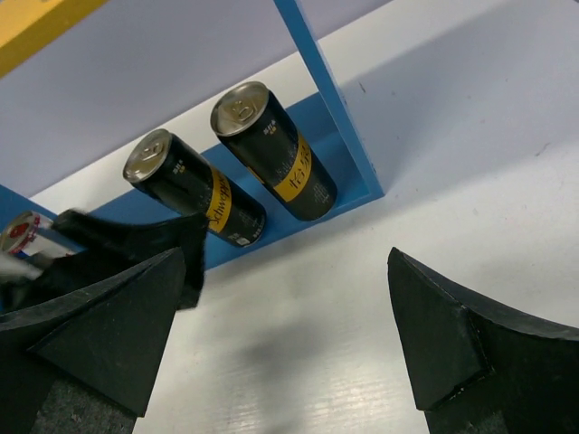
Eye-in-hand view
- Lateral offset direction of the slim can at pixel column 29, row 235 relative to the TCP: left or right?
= left
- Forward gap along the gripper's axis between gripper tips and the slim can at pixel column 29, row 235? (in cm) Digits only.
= 13.2
